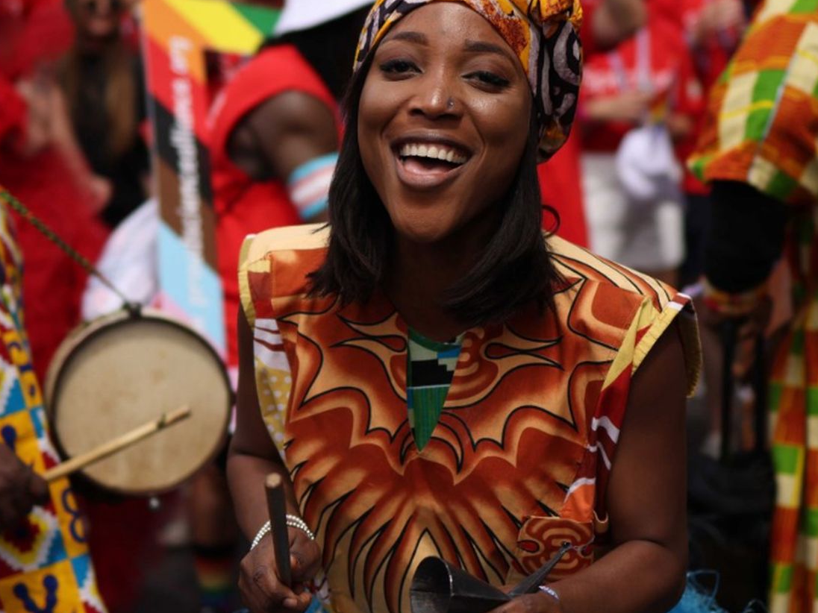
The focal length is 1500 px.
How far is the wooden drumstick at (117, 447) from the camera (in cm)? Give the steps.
Opposite edges: (45, 479), (190, 409)
Physical size ≈ 34.6 cm
Apparent size = √((190 - 45)² + (479 - 409)²) = 161 px
Depth = focal length × physical size / apparent size = 1500 × 34.6 / 161 = 322.4 cm
